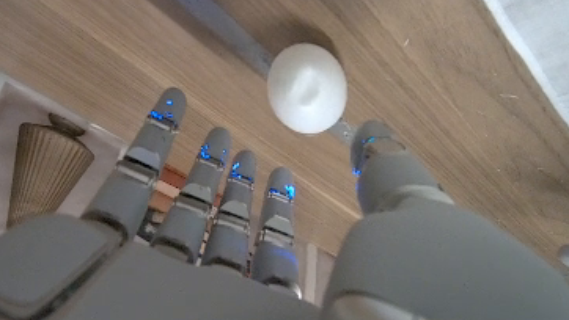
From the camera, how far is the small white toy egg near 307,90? About 7.4 inches
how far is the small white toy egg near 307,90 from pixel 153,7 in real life About 4.3 inches
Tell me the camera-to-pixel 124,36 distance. About 9.5 inches
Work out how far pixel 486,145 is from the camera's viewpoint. About 10.1 inches
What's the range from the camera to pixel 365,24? About 7.5 inches
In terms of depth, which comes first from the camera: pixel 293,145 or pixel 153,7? Pixel 153,7
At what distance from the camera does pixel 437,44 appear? About 7.6 inches
